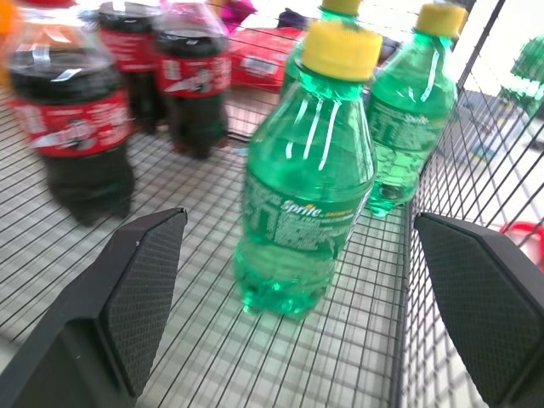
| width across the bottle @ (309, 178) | 59 mm |
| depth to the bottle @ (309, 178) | 144 mm |
